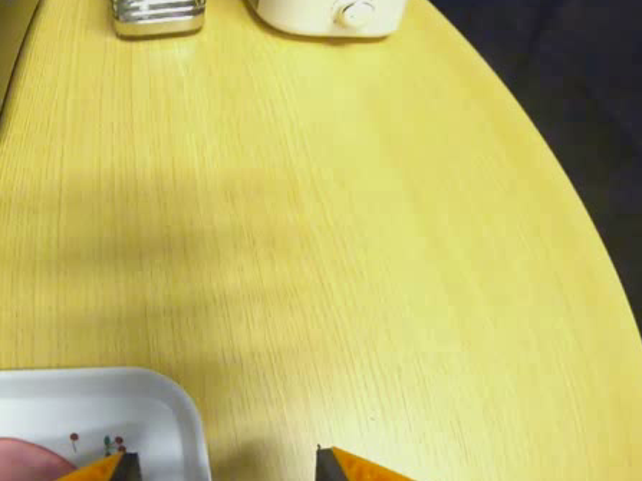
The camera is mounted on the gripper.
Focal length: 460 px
Prompt: Give the 3D distance separating the point at (539,307) and the round wooden table at (302,233).
Response: 156mm

Prompt: Give the 3D distance separating the white square plate at (160,419) and the point at (174,279).
Response: 78mm

Prompt: Give the 3D distance separating the point at (298,42) and the point at (445,73).
Response: 131mm

Prompt: Give the 3D distance separating the point at (211,190) and the point at (285,198).
Response: 41mm

Prompt: Quick one: depth of the round wooden table at (302,233)?
Response: 248mm

Prompt: Who's closer to the camera, the point at (211,190) or the point at (174,279)?
Response: the point at (174,279)

